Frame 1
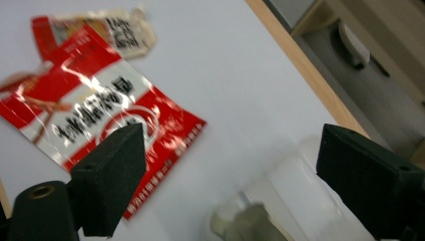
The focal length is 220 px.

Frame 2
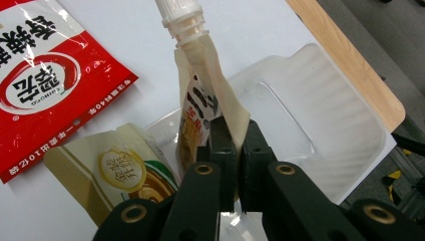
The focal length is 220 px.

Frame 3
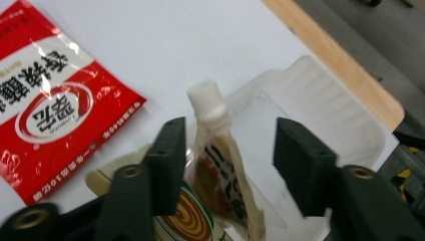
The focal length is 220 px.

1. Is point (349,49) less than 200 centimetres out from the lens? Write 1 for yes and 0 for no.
1
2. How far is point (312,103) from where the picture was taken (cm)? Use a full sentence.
The depth at point (312,103) is 27.8 centimetres.
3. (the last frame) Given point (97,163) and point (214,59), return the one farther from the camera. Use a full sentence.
When point (97,163) and point (214,59) are compared by camera distance, the farther is point (214,59).
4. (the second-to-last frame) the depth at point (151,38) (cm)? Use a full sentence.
In camera coordinates, point (151,38) has a depth of 28.6 centimetres.
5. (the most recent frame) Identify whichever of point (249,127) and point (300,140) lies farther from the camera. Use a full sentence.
Given point (249,127) and point (300,140), the farther one from the lens is point (249,127).
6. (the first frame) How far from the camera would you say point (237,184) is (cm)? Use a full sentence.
As far as I can tell, point (237,184) is 30.7 centimetres from the camera.
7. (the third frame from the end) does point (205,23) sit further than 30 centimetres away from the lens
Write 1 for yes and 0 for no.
1
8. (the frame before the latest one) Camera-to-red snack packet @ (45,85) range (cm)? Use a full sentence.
The red snack packet @ (45,85) lies at roughly 23.7 centimetres from the camera.
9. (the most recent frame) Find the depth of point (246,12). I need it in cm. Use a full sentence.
Point (246,12) appears at a camera distance of 37.6 centimetres.
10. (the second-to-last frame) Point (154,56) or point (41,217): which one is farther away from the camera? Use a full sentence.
Checking point (154,56) against point (41,217), the farther from the camera turns out to be point (154,56).
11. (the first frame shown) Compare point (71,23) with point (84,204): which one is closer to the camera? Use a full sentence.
Looking at point (71,23) and point (84,204), what sits nearer the lens is point (84,204).
